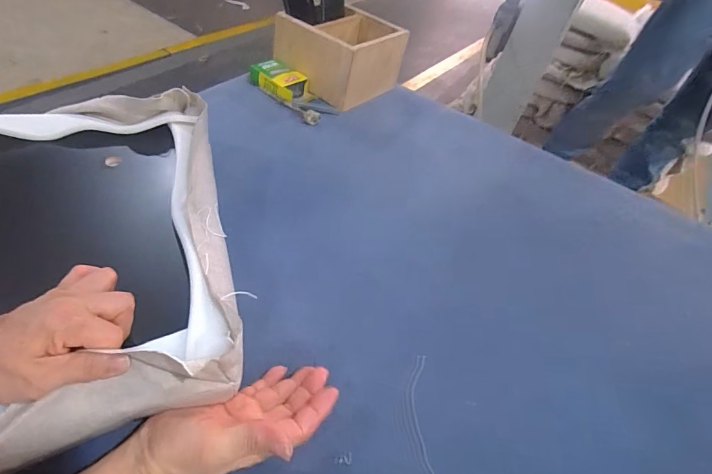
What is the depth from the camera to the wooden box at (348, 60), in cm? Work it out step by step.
Opposite edges: (272, 54), (405, 54)
Physical span across the line of sight: about 29.1 cm
Span in pixels = 405 - 272 = 133 px
Focal length: about 400 px
Depth = focal length * physical span / span in pixels = 400 * 29.1 / 133 = 87.5 cm
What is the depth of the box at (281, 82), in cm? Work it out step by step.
Opposite edges: (250, 67), (304, 94)
Physical span across the line of sight: about 13.1 cm
Span in pixels = sqrt((304 - 250)^2 + (94 - 67)^2) = 60 px
Depth = focal length * physical span / span in pixels = 400 * 13.1 / 60 = 87.3 cm
